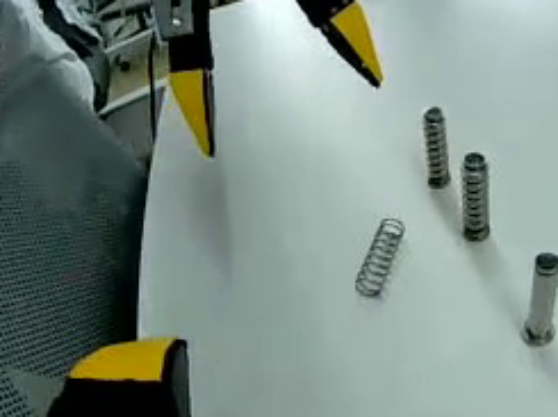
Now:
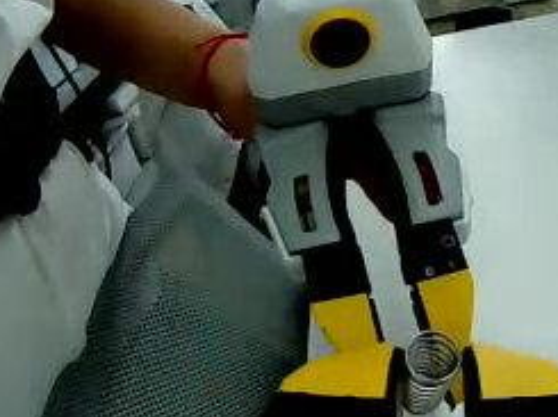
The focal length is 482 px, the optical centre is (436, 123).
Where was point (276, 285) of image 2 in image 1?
[119, 170]
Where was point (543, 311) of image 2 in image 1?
[372, 161]
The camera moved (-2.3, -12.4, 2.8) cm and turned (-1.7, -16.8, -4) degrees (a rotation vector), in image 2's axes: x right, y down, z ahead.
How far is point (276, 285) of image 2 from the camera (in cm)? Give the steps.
Same point in image 1: (119, 170)
Lens distortion: too large to triangulate
Depth ≈ 37.6 cm
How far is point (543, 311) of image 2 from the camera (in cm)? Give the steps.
Same point in image 1: (372, 161)
Lens distortion: too large to triangulate
Depth ≈ 34.1 cm
